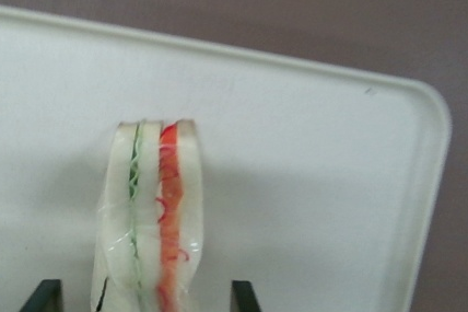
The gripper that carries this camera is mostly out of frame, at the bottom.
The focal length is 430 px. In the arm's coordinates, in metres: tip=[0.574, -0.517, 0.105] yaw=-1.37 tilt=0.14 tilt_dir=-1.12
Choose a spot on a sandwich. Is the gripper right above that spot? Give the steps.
Sandwich: pixel (151, 266)
Spot straight below the gripper: (142, 261)
Error right in the image ≈ 0.004 m
Error up in the image ≈ -0.002 m
Image right, in the arm's axes = (cos(yaw), sin(yaw)) = (cos(-1.37), sin(-1.37)) = (0.199, -0.980)
Image up, in the arm's axes = (-sin(yaw), cos(yaw)) = (0.980, 0.199)
Move = error right · image right + error up · image up = 0.004 · (0.199, -0.980) + (-0.002) · (0.980, 0.199) = (-0.001, -0.004) m
New position = tip + move = (0.574, -0.517) + (-0.001, -0.004) = (0.573, -0.521) m
Length of the move = √((-0.001)² + (-0.004)²) = 0.004 m
Lined up (within 0.02 m)? 0.004 < 0.02, so yes
